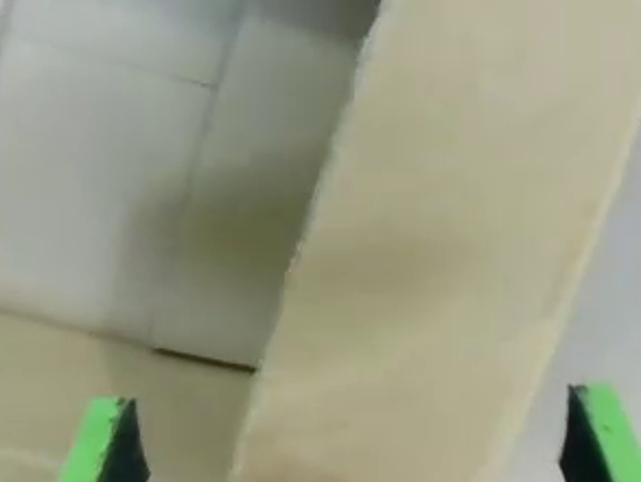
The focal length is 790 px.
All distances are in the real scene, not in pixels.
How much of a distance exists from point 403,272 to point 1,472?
153 millimetres

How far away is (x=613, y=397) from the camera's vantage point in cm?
13.2

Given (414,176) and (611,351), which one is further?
(611,351)

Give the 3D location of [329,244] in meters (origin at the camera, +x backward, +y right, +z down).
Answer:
(-0.186, 0.002, 0.001)

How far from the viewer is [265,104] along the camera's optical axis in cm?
32.5

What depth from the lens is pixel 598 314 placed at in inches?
15.43

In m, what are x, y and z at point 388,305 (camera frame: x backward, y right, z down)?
(-0.206, 0.018, 0.017)

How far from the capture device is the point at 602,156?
0.240m

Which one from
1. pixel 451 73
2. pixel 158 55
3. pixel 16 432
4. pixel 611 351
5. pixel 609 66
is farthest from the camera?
pixel 611 351

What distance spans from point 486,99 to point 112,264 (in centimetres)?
20.4

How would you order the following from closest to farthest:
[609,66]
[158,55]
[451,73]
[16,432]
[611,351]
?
[451,73] < [609,66] < [16,432] < [158,55] < [611,351]

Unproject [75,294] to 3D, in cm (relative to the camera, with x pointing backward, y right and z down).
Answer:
(-34.3, -11.0, 2.5)

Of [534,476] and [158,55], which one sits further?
[534,476]

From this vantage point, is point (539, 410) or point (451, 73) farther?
point (539, 410)

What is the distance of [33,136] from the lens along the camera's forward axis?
1.042ft

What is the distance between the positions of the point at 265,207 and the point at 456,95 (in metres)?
0.164

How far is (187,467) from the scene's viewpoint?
0.283 m

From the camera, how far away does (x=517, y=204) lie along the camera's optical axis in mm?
221

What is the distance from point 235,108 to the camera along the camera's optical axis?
32.4 centimetres

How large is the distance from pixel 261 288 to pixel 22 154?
4.71 inches

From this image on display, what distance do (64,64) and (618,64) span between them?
0.215 m

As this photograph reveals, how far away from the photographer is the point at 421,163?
190 millimetres

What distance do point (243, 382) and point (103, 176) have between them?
0.113 metres
